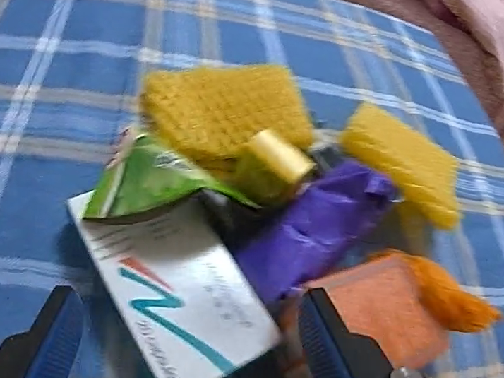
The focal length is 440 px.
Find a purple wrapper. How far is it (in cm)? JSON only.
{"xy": [314, 232], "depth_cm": 17.2}
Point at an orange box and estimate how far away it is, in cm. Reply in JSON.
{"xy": [378, 310], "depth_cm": 13.6}
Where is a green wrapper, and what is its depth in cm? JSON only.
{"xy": [145, 183], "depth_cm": 15.8}
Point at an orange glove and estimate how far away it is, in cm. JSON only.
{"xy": [448, 289], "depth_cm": 14.4}
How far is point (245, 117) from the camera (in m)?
0.212
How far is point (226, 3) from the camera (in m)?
0.321
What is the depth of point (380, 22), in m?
0.371
